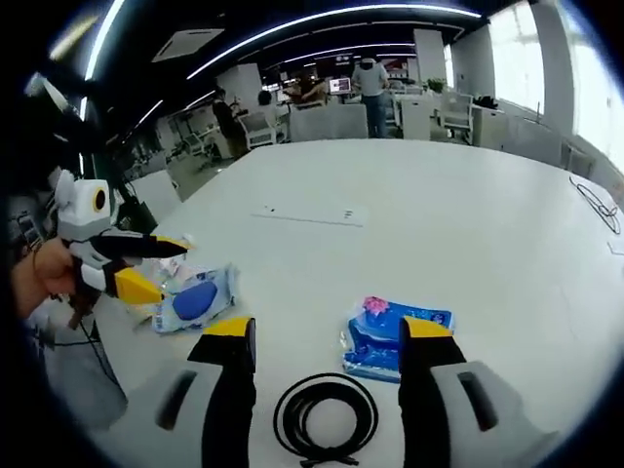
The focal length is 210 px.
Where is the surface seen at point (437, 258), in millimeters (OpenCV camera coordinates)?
(195, 52, 309)

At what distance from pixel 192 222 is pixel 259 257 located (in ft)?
1.152

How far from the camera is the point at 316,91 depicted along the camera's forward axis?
6.811 feet

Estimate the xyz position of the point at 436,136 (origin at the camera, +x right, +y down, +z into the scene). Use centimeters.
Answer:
(169.8, -136.0, 251.8)

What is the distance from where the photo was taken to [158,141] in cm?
373.2

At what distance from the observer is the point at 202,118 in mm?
4329

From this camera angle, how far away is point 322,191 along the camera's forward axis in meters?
0.549

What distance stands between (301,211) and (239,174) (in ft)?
1.591

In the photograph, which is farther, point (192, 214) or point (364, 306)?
point (192, 214)

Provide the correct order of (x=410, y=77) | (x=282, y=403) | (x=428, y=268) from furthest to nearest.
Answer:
(x=410, y=77)
(x=428, y=268)
(x=282, y=403)

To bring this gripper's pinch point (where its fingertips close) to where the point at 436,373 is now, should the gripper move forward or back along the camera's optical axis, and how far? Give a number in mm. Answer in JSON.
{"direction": "back", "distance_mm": 80}

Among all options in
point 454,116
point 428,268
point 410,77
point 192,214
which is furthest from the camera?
point 410,77

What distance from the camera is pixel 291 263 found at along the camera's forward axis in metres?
0.366

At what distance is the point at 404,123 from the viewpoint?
8.022 ft

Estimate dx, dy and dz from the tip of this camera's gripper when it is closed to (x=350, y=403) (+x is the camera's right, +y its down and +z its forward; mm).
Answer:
(21, 144, 41)

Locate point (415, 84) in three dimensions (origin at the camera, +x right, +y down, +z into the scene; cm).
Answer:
(240.7, -371.0, 394.8)

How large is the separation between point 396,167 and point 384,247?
350 millimetres

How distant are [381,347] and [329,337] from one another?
0.238 feet

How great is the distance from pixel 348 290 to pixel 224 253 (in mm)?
284

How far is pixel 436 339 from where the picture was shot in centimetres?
7.2

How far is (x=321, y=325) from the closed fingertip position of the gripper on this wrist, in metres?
0.159

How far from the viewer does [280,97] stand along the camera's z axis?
303.3 centimetres

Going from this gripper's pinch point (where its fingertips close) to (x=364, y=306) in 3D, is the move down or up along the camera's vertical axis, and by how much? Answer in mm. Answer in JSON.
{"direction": "down", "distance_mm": 50}

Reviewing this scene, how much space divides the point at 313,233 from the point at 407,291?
0.714ft

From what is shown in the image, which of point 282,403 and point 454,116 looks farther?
point 454,116

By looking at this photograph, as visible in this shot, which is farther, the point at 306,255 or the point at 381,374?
the point at 306,255

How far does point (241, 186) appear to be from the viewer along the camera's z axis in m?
0.692
